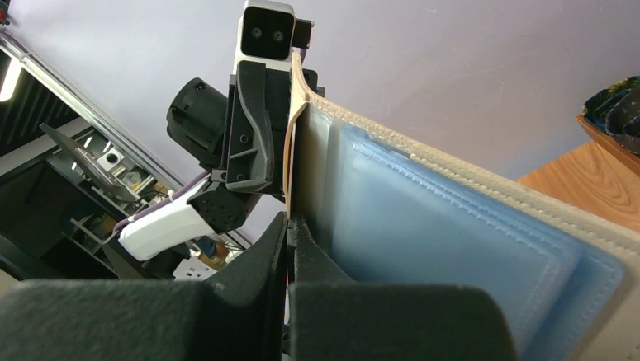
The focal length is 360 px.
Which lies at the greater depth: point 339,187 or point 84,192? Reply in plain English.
Point 84,192, I'd say.
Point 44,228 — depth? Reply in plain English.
405.9 cm or so.
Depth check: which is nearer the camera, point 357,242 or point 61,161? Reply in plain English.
The nearer one is point 357,242.
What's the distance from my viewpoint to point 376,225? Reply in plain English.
The camera is 11.0 cm from point 376,225.
